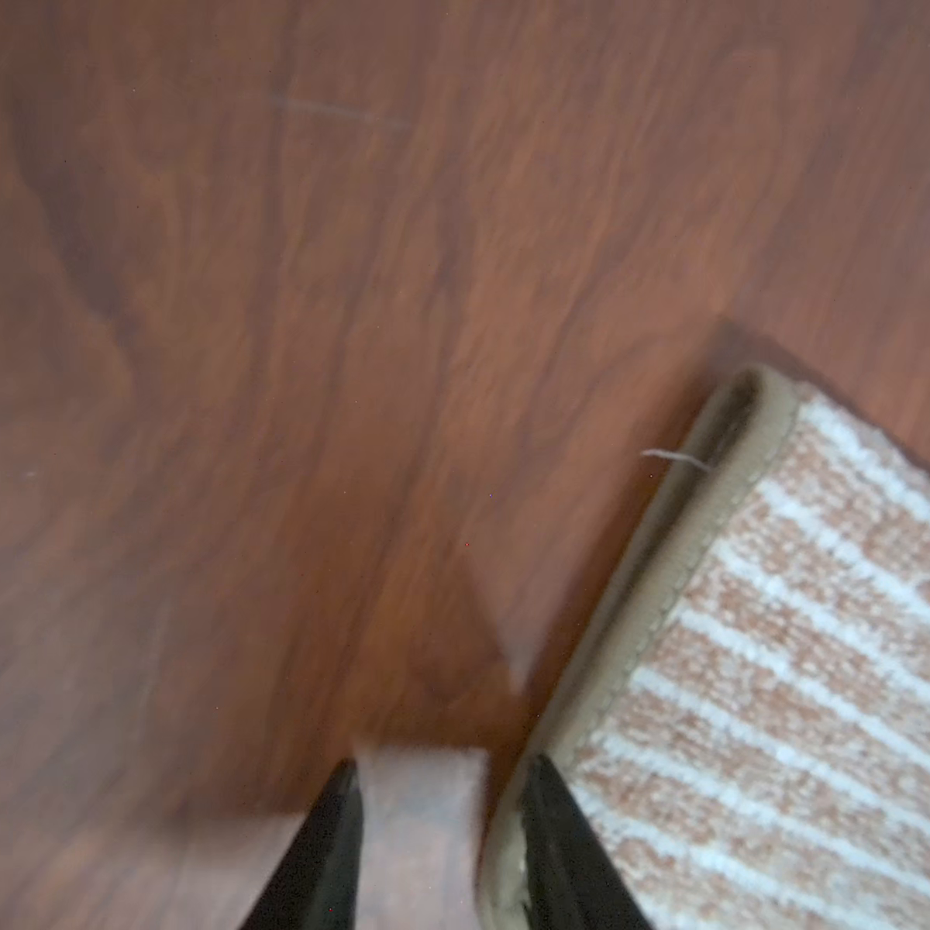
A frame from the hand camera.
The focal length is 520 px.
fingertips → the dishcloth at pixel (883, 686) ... 9.5 cm.
